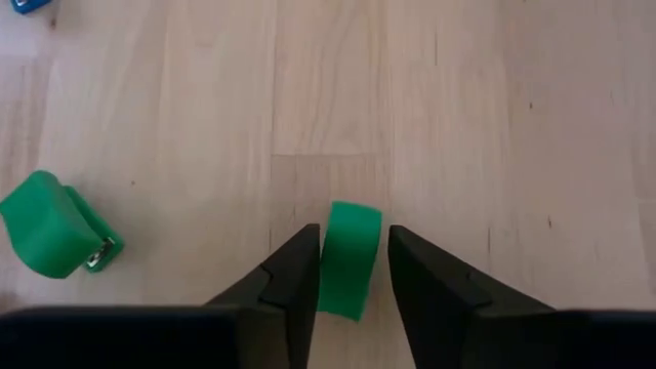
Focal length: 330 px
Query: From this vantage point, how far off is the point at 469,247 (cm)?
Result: 12.2cm
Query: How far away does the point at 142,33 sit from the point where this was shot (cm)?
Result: 13.9cm
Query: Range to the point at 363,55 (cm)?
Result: 13.5cm
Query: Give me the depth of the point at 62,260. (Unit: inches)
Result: 4.2in
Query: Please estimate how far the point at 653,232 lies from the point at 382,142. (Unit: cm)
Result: 10.5cm
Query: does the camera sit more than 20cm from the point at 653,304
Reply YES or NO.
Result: NO
